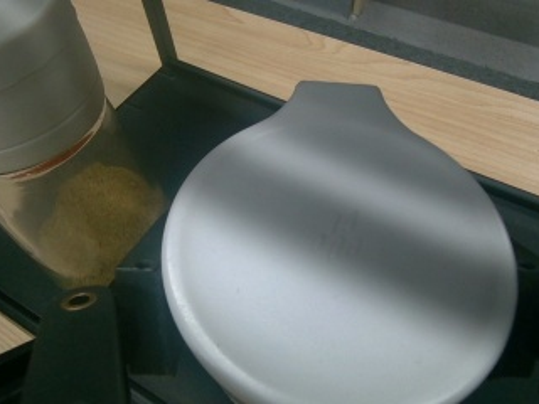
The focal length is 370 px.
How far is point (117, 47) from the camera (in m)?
0.39
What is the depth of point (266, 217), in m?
0.08
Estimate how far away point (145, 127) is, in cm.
31.2
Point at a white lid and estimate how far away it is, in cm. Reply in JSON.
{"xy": [339, 265], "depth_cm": 7.2}
